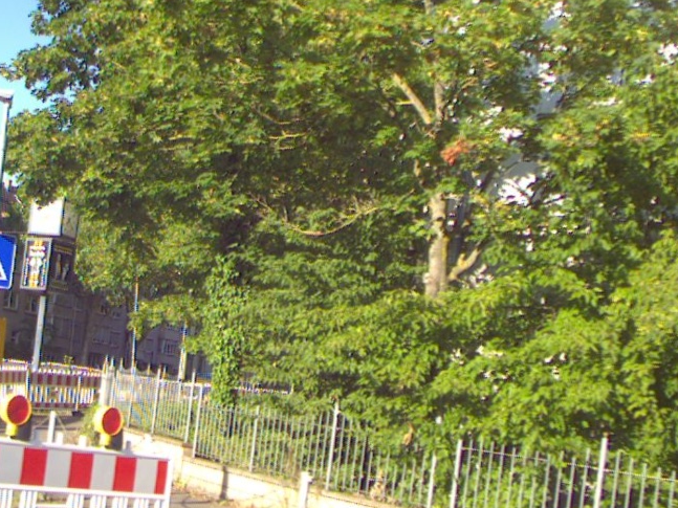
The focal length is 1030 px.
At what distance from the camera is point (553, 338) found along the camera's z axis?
9832 mm

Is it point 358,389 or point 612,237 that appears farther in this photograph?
point 358,389

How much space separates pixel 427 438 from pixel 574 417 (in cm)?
133

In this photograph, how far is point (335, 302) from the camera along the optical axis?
38.6 ft

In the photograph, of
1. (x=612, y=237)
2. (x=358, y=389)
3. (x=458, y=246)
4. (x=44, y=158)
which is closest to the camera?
(x=612, y=237)

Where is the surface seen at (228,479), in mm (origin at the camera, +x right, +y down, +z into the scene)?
(-1310, 2594, 12250)

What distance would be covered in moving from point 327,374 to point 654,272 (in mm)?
4499

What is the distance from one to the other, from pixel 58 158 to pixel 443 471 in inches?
327

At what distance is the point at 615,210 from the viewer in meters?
9.94

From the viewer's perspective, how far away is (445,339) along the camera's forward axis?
35.3 ft

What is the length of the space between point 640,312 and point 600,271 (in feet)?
7.33

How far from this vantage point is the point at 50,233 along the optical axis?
26.8m

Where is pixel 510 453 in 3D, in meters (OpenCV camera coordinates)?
(1.73, 1.99, 11.10)

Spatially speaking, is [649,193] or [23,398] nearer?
[649,193]

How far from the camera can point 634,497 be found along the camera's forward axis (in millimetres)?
9635

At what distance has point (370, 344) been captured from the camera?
10.5 meters

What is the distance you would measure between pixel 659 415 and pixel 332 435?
4.05 m

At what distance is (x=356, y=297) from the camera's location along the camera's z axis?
11.6m

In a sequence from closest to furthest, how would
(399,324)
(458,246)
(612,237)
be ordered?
(612,237) < (399,324) < (458,246)

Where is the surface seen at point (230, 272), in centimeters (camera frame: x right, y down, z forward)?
(-169, 26, 1595)

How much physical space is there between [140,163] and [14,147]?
9.46 ft

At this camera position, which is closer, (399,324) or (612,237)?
(612,237)

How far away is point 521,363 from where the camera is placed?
9.70 m
